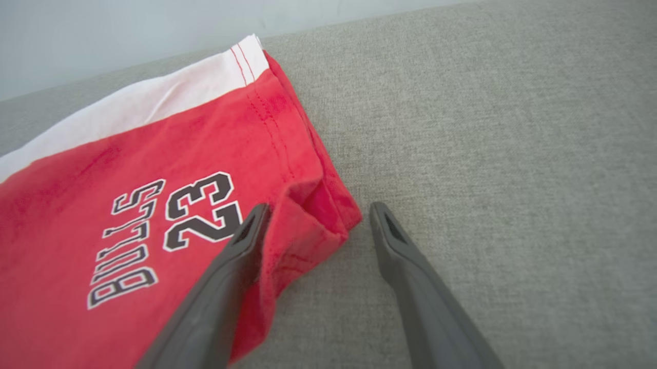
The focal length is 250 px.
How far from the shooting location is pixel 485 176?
0.317ft

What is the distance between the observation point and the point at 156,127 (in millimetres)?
133

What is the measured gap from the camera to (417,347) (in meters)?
0.063

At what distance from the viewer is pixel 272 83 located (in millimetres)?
132

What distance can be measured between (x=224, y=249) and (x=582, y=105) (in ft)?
0.510

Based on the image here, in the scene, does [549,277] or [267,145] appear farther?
[267,145]

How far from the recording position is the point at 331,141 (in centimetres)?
11.7

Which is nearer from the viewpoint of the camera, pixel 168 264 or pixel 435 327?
pixel 435 327

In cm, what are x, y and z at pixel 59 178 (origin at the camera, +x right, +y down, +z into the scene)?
(-13.9, -0.3, 12.4)

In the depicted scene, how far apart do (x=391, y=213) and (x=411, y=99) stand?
63 mm

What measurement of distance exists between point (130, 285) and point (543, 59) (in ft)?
0.687

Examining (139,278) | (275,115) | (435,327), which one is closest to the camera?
(435,327)

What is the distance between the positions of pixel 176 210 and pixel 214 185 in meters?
0.019

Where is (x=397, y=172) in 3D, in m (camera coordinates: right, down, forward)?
(0.029, -0.004, 0.104)

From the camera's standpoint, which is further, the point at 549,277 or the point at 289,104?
the point at 289,104

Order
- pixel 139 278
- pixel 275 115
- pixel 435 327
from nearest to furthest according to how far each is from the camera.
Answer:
pixel 435 327 → pixel 139 278 → pixel 275 115

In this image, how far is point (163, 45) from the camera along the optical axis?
0.343m

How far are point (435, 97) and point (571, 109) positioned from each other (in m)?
0.057

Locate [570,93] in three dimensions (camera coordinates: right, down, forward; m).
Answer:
(0.109, -0.040, 0.107)

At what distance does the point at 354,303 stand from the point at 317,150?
0.061 meters

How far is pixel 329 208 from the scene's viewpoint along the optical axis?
94 mm

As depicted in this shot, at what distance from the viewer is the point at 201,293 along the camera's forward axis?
0.066 metres

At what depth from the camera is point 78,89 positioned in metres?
0.210
